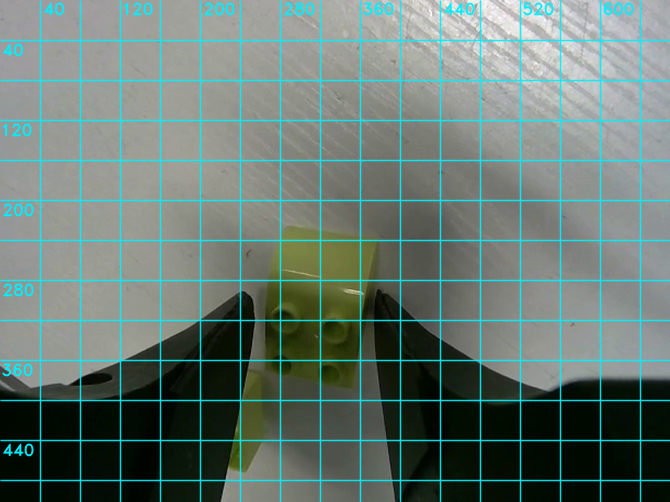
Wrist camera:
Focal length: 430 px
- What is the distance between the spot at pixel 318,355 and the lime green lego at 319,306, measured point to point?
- 1.8 cm
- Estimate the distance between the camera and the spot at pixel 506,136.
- 12.4 cm
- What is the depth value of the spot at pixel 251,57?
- 13.3 cm
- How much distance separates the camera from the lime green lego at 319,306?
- 13.3 cm
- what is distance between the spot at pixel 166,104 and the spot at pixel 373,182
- 7.5 cm
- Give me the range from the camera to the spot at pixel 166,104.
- 14.4 cm
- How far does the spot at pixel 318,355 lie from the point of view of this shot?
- 13.8 cm
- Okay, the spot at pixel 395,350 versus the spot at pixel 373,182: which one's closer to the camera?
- the spot at pixel 395,350
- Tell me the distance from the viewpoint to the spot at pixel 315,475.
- 18.3 cm
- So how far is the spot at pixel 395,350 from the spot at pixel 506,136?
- 7.0 cm
